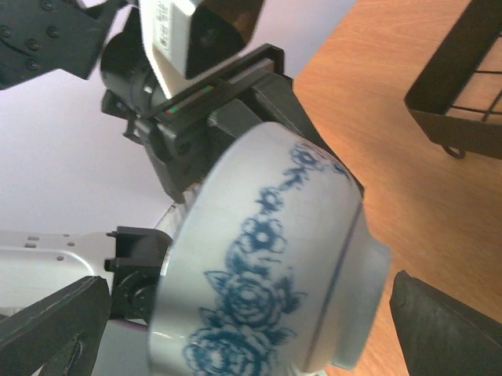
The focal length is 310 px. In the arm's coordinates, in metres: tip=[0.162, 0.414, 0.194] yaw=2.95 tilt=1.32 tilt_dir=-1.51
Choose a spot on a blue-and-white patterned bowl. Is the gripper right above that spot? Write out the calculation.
Blue-and-white patterned bowl: at (274, 270)
Going straight down, the gripper lands: below the image
Gap right in the image ≈ 0.016 m
Gap up in the image ≈ 0.000 m
Image right, in the arm's axes = (cos(yaw), sin(yaw)) = (cos(2.95), sin(2.95)) = (-0.982, 0.190)
Image up, in the arm's axes = (-sin(yaw), cos(yaw)) = (-0.190, -0.982)
Move = gap right × image right + gap up × image up = 0.016 × (-0.982, 0.190) + 0.000 × (-0.190, -0.982) = (-0.016, 0.003) m
New position = tip + move = (0.162, 0.414) + (-0.016, 0.003) = (0.146, 0.417) m
Distance to move = √((-0.016)² + 0.003²) = 0.016 m
Lined up (within 0.02 m)? 0.016 < 0.02, so yes
